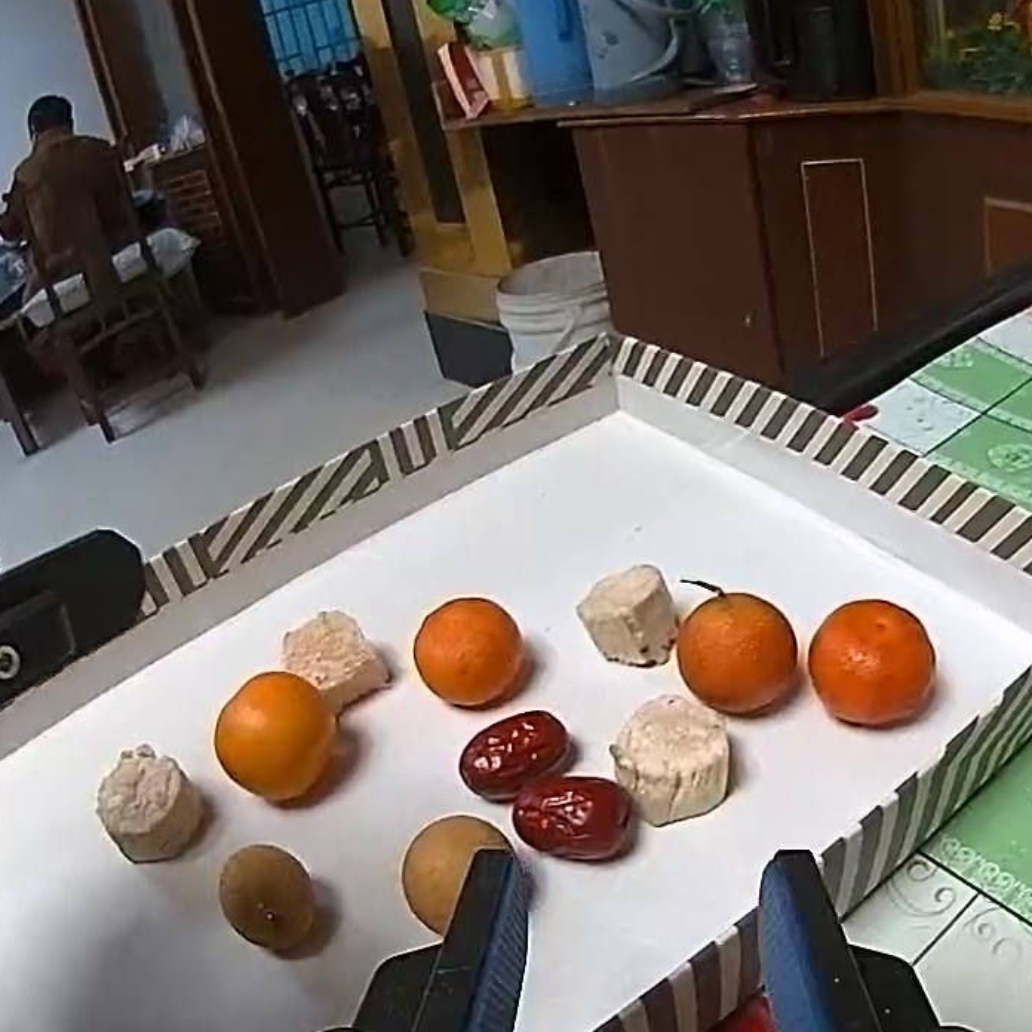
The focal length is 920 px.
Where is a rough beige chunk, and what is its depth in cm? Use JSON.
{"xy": [632, 616], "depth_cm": 24.9}
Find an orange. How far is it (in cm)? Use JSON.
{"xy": [278, 730], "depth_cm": 22.4}
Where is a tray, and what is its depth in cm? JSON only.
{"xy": [39, 970], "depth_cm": 20.4}
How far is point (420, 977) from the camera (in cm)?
9.3
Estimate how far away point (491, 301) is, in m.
2.09
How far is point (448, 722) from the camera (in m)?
0.26
